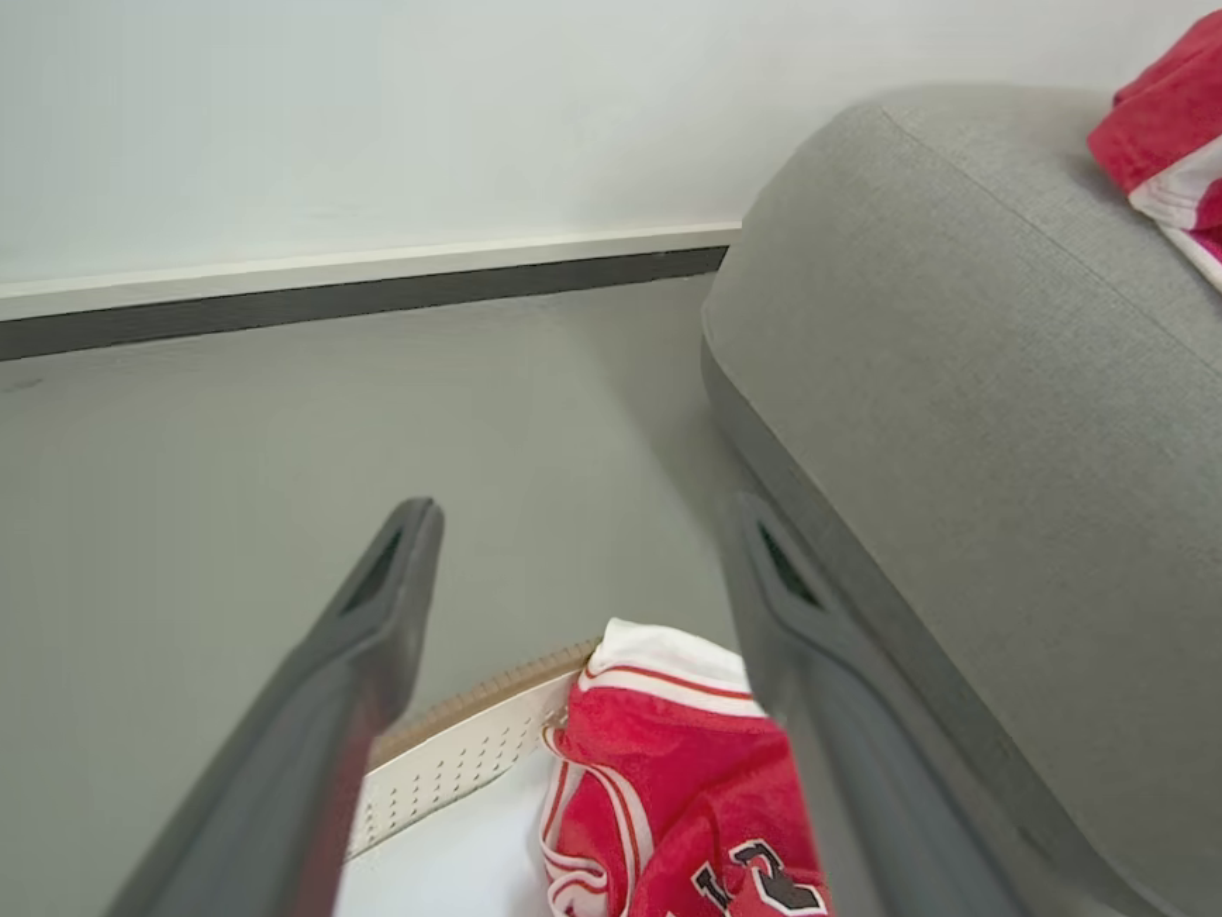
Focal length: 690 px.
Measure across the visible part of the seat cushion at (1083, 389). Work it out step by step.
Actual size: about 49.4 cm
Edge pixels: (1083, 92), (1083, 837)
Size in the image = 837 - 92 = 745 px
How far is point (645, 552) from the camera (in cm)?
58.5
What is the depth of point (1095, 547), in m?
0.362
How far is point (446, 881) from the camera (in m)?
0.358
